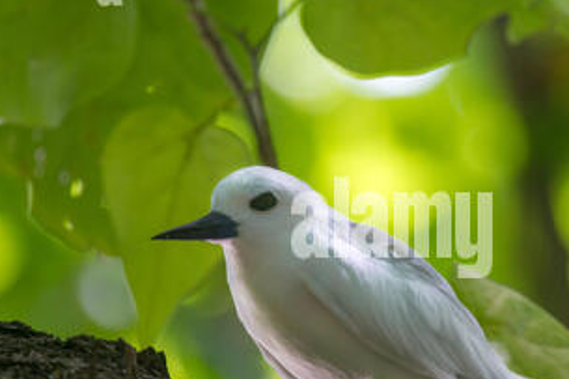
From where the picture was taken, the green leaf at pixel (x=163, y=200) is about 0.669 m away.
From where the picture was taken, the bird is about 0.640 m away.
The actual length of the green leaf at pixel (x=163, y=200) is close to 0.101 m.
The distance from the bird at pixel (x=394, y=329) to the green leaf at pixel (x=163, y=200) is 0.118 m.
